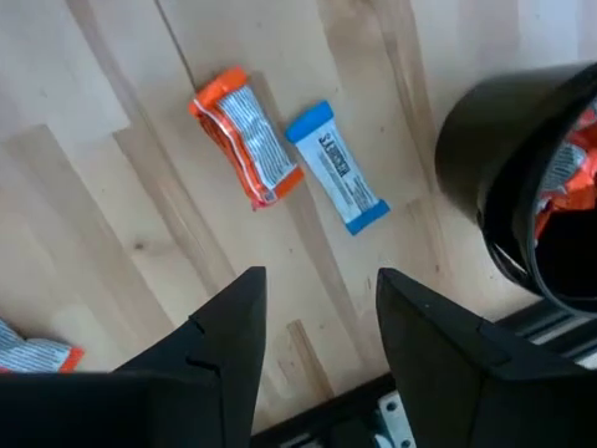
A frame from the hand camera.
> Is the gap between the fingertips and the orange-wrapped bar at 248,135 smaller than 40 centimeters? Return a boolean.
true
